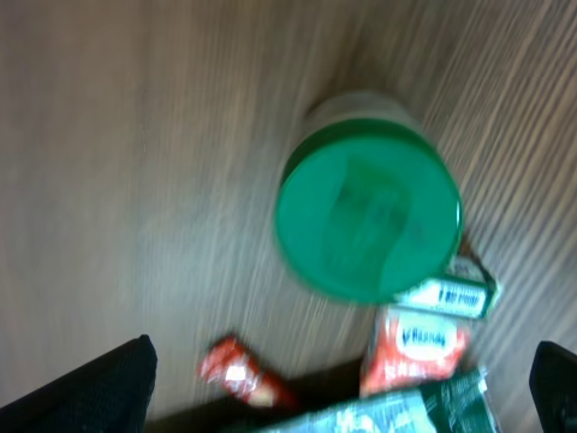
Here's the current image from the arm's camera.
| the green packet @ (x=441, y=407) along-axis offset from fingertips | 10.3 cm |
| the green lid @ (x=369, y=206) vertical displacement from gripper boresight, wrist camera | up: 2.0 cm |
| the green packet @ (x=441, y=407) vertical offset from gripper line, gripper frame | down: 14.4 cm |
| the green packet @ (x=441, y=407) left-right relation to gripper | right |
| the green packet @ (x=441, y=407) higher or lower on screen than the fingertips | lower |
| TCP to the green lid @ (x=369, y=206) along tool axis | 4.7 cm |
